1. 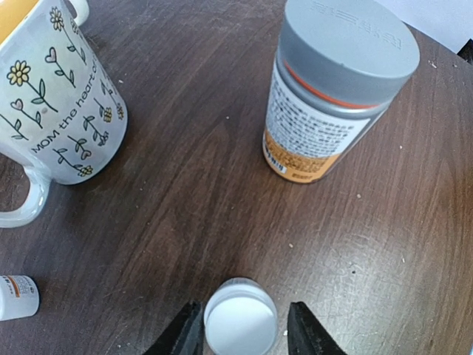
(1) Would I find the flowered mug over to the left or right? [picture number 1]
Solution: Left
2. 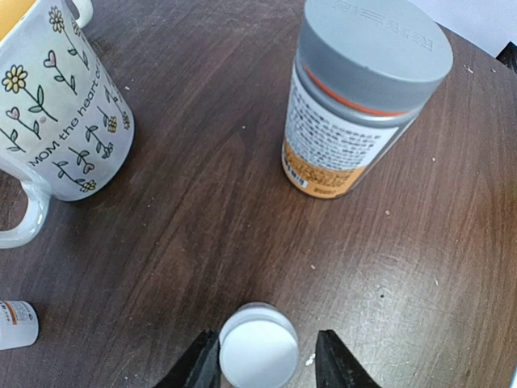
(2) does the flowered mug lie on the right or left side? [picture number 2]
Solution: Left
